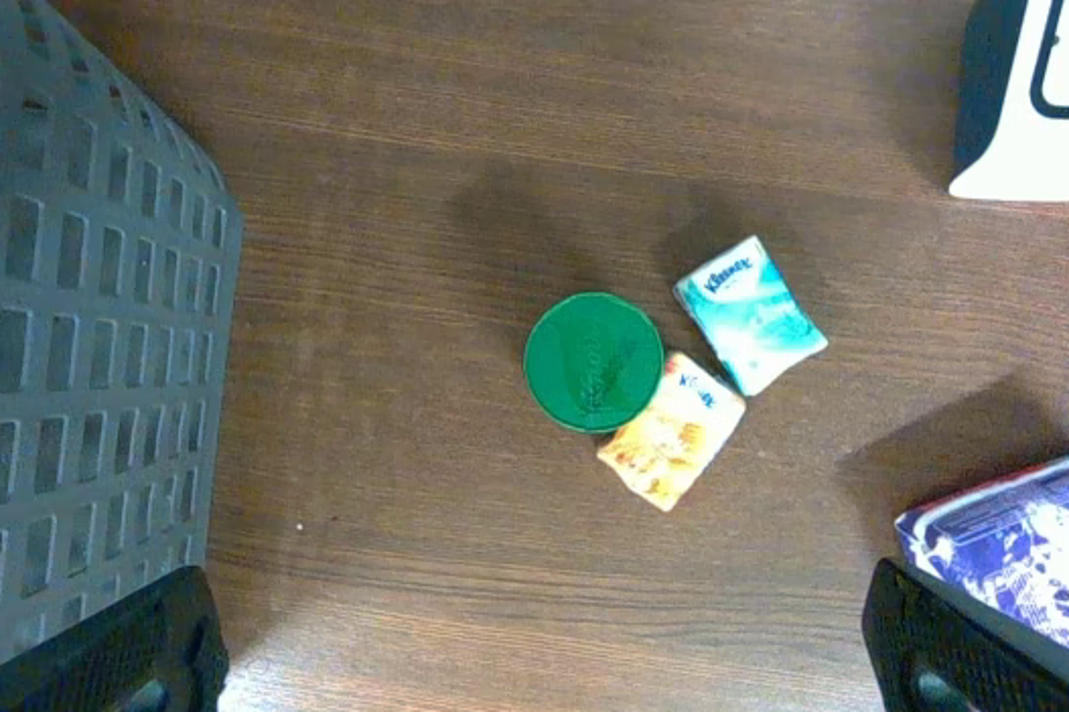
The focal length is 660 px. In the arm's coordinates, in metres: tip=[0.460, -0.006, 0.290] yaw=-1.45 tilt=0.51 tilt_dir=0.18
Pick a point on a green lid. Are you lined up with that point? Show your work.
Green lid: pixel (595, 356)
Spot straight below the gripper: (560, 448)
Error right in the picture ~ 0.016 m
Error up in the picture ~ 0.049 m
Picture right, in the arm's axes = (cos(yaw), sin(yaw)) = (cos(-1.45), sin(-1.45)) = (0.121, -0.993)
Picture up, in the arm's axes = (-sin(yaw), cos(yaw)) = (0.993, 0.121)
Move = error right * picture right + error up * picture up = 0.016 * (0.121, -0.993) + 0.049 * (0.993, 0.121) = (0.051, -0.010) m
New position = tip + move = (0.460, -0.006) + (0.051, -0.010) = (0.511, -0.016) m
Length of the move = sqrt(0.051**2 + (-0.010)**2) = 0.052 m
Lined up (within 0.02 m)? 0.052 >= 0.02, so no
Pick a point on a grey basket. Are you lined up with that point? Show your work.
Grey basket: pixel (67, 222)
Spot straight below the gripper: (560, 448)
Error right in the picture ~ -0.180 m
Error up in the picture ~ 0.092 m
Picture right, in the arm's axes = (cos(yaw), sin(yaw)) = (cos(-1.45), sin(-1.45)) = (0.121, -0.993)
Picture up, in the arm's axes = (-sin(yaw), cos(yaw)) = (0.993, 0.121)
Move = error right * picture right + error up * picture up = -0.180 * (0.121, -0.993) + 0.092 * (0.993, 0.121) = (0.070, 0.190) m
New position = tip + move = (0.460, -0.006) + (0.070, 0.190) = (0.530, 0.184) m
Length of the move = sqrt(0.070**2 + 0.190**2) = 0.202 m
Lined up (within 0.02 m)? 0.202 >= 0.02, so no
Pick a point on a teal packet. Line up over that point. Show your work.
Teal packet: pixel (735, 297)
Spot straight below the gripper: (560, 448)
Error right in the picture ~ 0.095 m
Error up in the picture ~ 0.086 m
Picture right, in the arm's axes = (cos(yaw), sin(yaw)) = (cos(-1.45), sin(-1.45)) = (0.121, -0.993)
Picture up, in the arm's axes = (-sin(yaw), cos(yaw)) = (0.993, 0.121)
Move = error right * picture right + error up * picture up = 0.095 * (0.121, -0.993) + 0.086 * (0.993, 0.121) = (0.097, -0.084) m
New position = tip + move = (0.460, -0.006) + (0.097, -0.084) = (0.557, -0.090) m
Length of the move = sqrt(0.097**2 + (-0.084)**2) = 0.128 m
Lined up already (within 0.02 m)? 0.128 >= 0.02, so no
